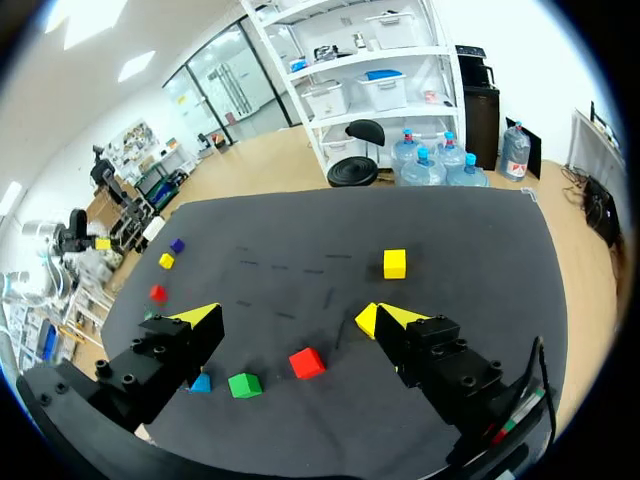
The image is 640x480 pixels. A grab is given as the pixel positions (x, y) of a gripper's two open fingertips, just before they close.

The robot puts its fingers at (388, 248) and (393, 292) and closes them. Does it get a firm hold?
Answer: Yes

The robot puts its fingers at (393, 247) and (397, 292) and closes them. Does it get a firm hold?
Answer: Yes

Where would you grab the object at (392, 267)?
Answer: [[377, 268], [412, 267]]

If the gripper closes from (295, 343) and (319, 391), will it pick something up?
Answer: Yes

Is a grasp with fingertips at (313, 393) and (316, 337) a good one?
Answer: Yes

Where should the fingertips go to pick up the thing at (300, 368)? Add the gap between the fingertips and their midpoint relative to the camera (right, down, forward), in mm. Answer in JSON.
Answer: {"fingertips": [[293, 373], [328, 356]], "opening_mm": 53, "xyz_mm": [6, 170, 234]}

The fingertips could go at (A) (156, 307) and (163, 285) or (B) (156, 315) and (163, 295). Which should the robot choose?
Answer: A

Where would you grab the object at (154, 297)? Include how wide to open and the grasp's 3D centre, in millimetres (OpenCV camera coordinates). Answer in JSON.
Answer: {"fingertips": [[157, 305], [164, 286]], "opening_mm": 59, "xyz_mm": [-374, 162, 435]}

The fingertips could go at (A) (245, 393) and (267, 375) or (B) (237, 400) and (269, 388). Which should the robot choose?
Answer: B

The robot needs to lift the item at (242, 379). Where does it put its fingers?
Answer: [[229, 395], [273, 380]]

